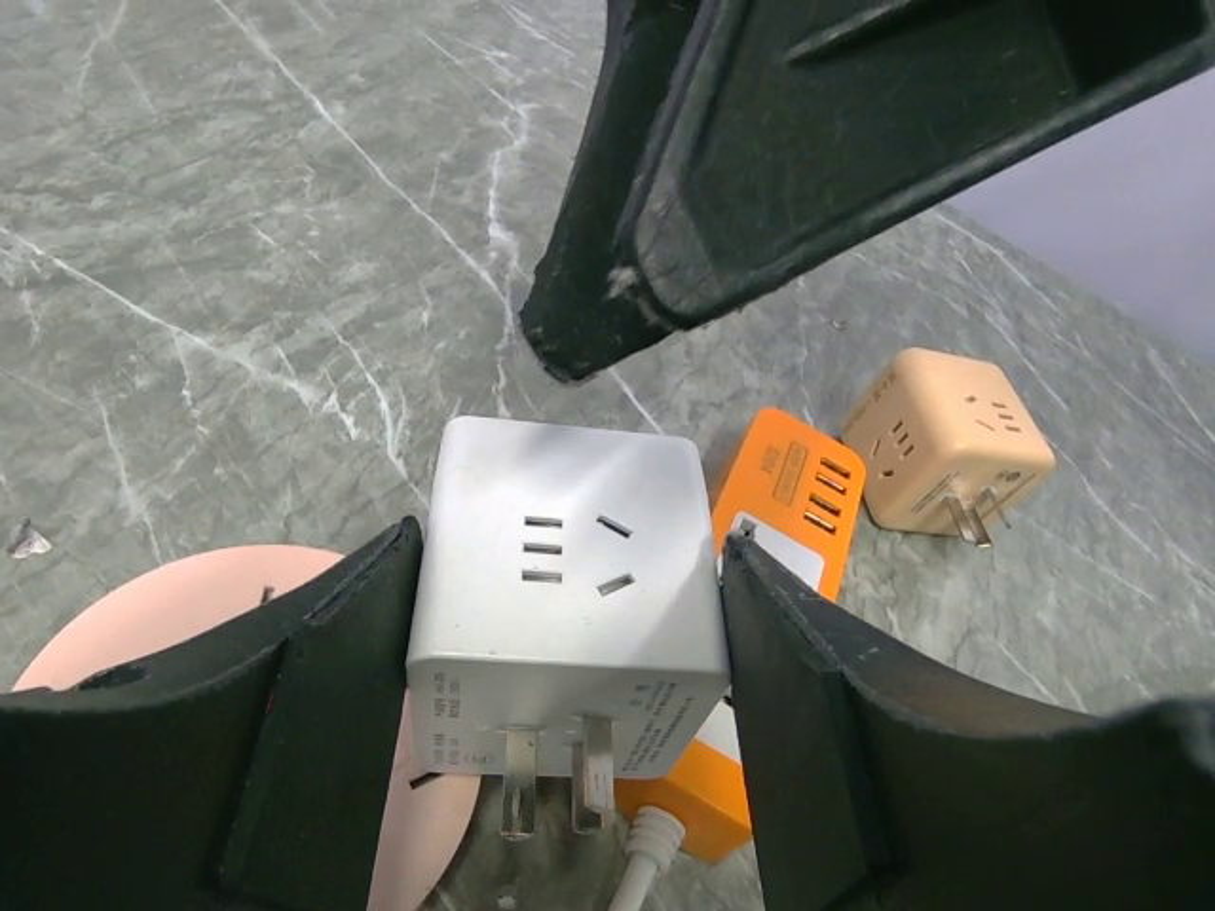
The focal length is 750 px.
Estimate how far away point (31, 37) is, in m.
0.340
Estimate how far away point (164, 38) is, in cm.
37.4
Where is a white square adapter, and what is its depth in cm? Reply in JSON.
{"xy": [566, 646], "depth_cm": 12.9}
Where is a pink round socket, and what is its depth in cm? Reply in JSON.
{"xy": [162, 608], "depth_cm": 17.3}
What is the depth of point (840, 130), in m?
0.087
